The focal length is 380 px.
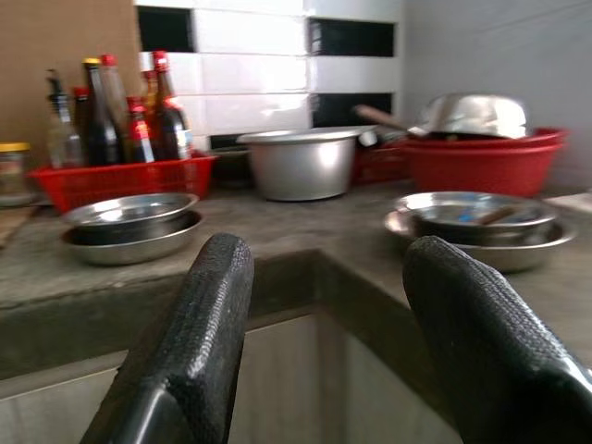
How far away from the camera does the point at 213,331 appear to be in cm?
6.1

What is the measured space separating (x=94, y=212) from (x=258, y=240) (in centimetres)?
23.4

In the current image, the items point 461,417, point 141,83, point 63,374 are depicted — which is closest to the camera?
point 461,417

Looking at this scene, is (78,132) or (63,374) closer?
(63,374)

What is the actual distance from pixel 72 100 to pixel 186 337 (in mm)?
779

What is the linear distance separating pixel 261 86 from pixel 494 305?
98.7 cm

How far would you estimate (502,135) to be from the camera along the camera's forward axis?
0.62 meters

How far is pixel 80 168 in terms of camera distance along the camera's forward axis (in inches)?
25.11

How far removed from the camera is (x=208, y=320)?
62 mm

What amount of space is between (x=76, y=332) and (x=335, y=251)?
288 mm

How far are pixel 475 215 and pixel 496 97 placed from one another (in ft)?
1.01

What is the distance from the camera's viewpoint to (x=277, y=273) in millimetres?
455

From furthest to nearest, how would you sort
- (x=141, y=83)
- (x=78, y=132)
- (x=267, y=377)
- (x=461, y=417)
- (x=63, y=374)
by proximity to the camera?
(x=141, y=83) → (x=78, y=132) → (x=267, y=377) → (x=63, y=374) → (x=461, y=417)

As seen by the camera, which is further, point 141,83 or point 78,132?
point 141,83

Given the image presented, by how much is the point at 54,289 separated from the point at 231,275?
0.37 meters

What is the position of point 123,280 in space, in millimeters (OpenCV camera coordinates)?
(-178, 65, 386)

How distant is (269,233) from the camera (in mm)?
521

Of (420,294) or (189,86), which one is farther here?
(189,86)

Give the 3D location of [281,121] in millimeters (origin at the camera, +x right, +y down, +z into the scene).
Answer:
(-40, -262, 1023)

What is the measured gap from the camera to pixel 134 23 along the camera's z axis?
0.81 m

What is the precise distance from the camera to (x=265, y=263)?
44.6 cm

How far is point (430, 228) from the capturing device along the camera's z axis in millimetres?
390

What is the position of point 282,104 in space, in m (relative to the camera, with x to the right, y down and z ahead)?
(-0.037, -0.305, 1.012)
